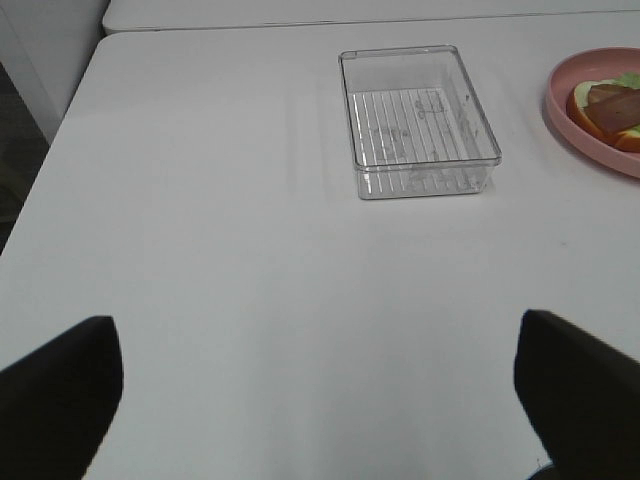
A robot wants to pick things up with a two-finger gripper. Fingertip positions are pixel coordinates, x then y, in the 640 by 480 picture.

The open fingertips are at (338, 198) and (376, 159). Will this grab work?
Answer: Yes

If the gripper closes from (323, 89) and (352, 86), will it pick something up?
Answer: No

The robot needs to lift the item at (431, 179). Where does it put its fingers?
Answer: [[337, 133], [360, 132]]

